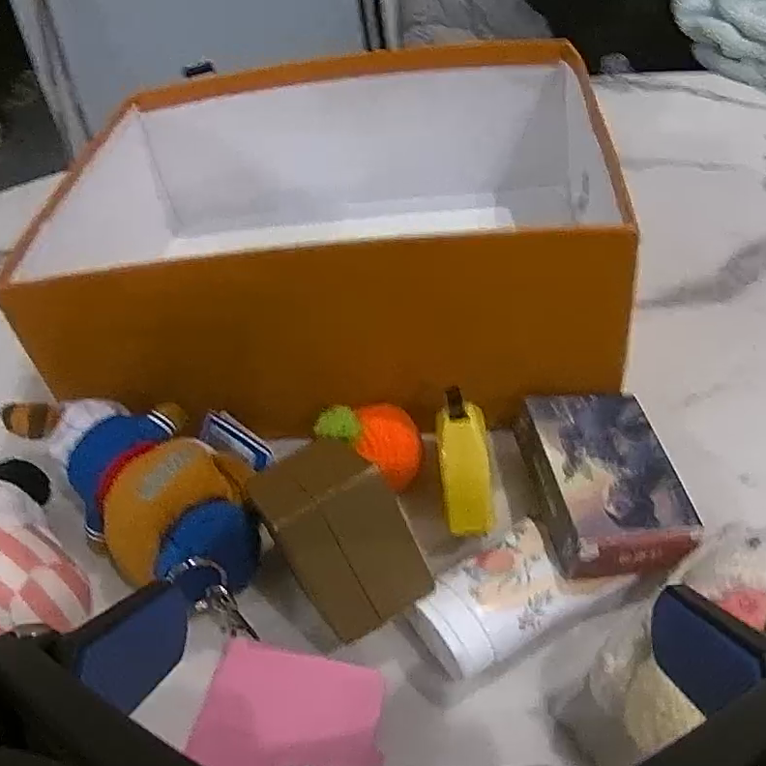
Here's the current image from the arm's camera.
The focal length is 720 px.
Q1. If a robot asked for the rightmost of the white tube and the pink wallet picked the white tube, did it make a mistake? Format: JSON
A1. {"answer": "no"}

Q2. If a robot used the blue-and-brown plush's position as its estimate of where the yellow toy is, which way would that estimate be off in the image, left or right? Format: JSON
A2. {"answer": "left"}

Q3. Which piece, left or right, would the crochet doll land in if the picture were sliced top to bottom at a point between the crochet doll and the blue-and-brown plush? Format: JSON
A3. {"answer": "right"}

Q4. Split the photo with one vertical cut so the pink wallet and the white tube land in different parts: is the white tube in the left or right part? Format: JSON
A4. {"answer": "right"}

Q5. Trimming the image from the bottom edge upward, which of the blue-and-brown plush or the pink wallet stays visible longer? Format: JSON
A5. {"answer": "the blue-and-brown plush"}

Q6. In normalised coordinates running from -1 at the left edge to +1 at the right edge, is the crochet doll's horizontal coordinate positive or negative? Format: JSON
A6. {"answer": "positive"}

